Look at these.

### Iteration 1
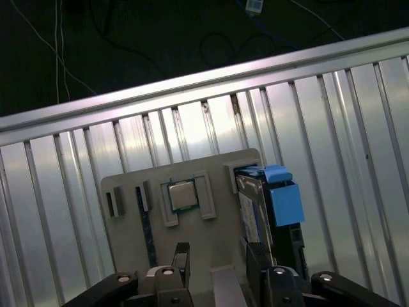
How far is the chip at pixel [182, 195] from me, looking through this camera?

0.316 metres.

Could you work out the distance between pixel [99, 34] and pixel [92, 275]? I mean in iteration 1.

1.169 metres.


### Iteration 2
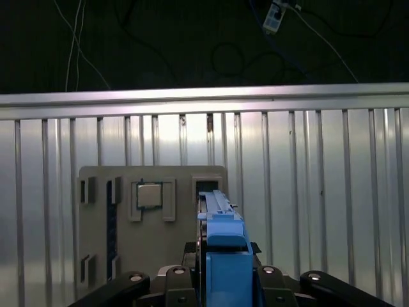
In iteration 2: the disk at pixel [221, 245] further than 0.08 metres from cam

Yes.

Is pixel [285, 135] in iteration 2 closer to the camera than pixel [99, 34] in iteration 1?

Yes.

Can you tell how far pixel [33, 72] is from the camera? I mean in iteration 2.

1.211 metres.

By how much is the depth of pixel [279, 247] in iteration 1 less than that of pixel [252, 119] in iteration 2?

0.193 metres.

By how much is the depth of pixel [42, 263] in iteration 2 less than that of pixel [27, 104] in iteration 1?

0.811 metres.

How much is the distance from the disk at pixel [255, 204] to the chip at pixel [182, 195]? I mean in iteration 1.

0.129 metres.

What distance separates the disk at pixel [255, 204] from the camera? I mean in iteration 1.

0.208 metres.

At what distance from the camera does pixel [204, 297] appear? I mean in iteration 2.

0.118 metres.

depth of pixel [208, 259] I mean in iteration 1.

0.324 metres.

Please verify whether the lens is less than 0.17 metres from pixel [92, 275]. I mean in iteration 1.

No.

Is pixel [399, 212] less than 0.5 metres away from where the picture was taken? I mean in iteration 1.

Yes.

